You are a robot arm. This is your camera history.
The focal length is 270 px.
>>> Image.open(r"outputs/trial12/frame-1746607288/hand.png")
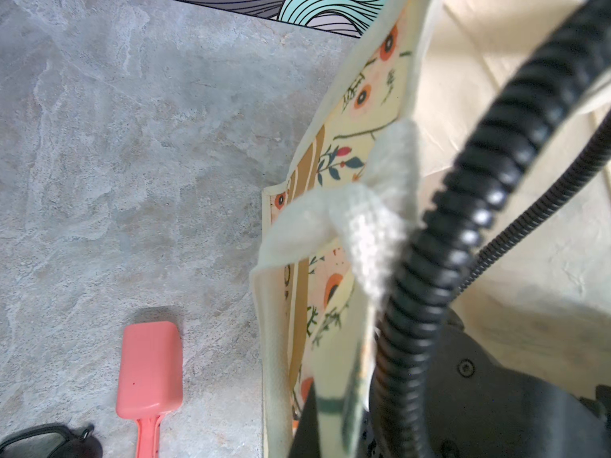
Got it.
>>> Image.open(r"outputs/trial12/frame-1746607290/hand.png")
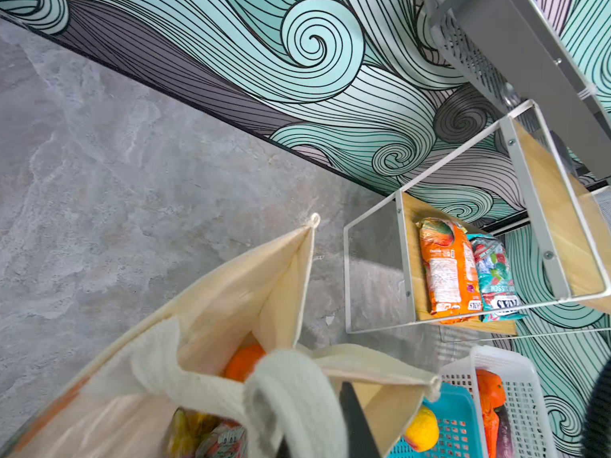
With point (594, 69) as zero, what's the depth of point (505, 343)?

12.8 inches.

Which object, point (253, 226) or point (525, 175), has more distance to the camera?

Point (253, 226).

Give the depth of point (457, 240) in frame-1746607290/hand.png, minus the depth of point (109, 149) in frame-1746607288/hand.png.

3.2 inches.

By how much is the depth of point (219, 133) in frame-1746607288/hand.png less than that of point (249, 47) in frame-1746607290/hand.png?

2.5 inches.

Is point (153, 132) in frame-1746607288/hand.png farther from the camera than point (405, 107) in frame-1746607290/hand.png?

Nope.

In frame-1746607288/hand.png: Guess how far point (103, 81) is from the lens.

14.2 inches.

